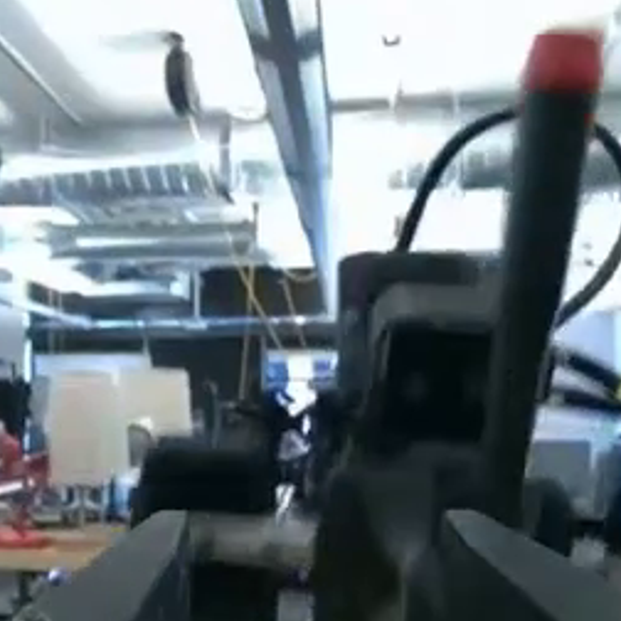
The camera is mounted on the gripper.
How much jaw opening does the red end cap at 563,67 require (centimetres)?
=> About 1.4 centimetres.
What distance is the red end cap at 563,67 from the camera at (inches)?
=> Approximately 6.0 inches.
